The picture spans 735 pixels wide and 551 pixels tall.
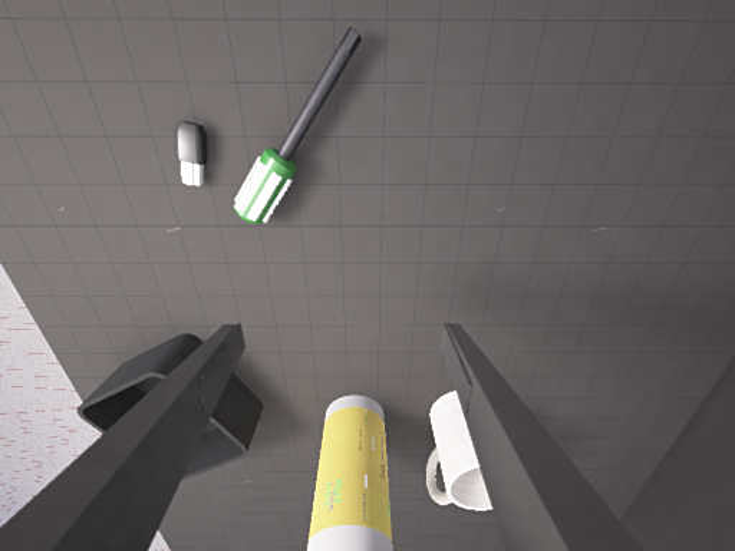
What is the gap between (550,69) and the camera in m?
0.194

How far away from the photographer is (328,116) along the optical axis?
20.6cm

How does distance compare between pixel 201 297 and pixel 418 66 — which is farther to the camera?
pixel 201 297

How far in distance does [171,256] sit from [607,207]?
0.352m

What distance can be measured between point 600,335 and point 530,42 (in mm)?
257

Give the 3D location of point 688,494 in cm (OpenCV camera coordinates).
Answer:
(46.1, 31.5, 43.4)

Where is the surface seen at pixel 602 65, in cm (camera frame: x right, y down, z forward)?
(15.0, -13.5, 19.3)

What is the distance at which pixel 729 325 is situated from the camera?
0.285 m

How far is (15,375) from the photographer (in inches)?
53.85

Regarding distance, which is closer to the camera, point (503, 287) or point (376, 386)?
point (503, 287)

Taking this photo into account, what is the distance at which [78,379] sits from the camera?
1.020 feet

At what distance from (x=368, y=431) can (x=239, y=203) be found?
23.3cm

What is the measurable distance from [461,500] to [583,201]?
0.283 meters

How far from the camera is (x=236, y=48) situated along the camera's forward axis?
18.8 centimetres

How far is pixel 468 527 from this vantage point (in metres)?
0.446

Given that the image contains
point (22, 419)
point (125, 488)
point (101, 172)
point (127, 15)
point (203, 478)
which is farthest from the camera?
point (22, 419)

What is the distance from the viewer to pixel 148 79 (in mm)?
195
